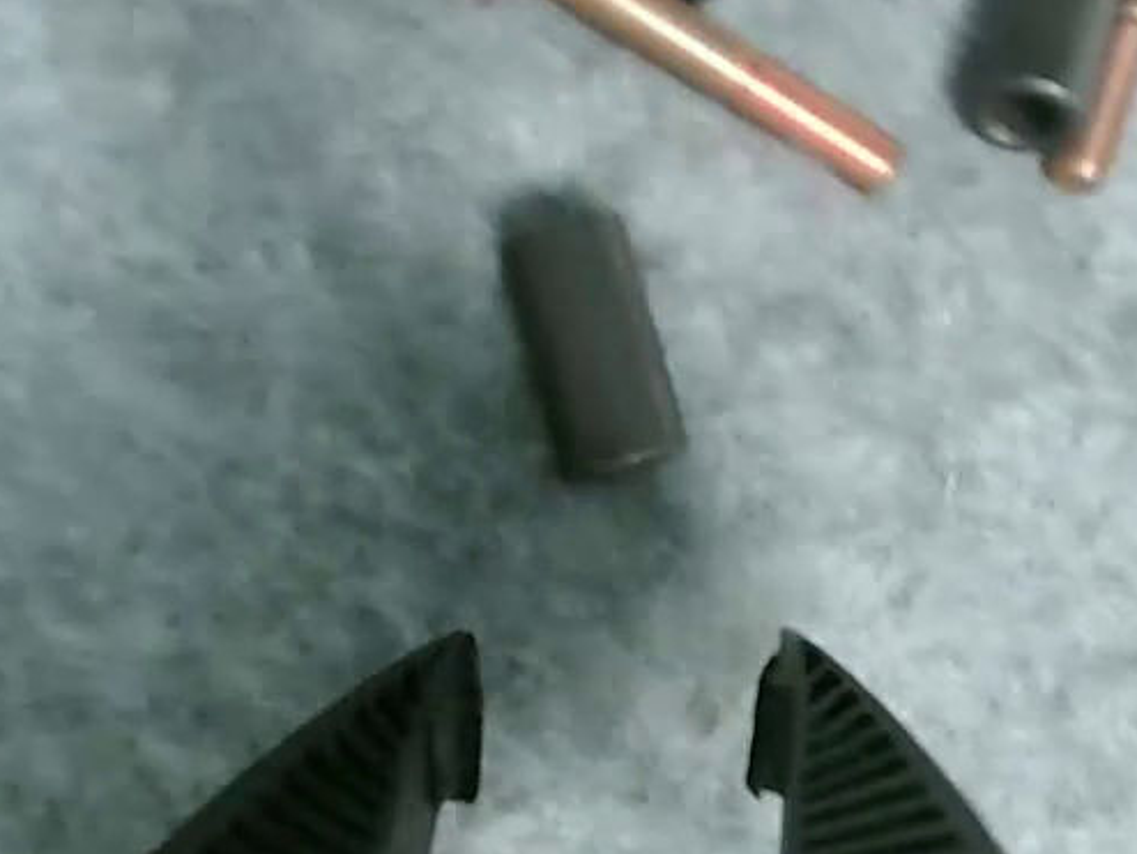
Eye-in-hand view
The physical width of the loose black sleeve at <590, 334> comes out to 2 centimetres.
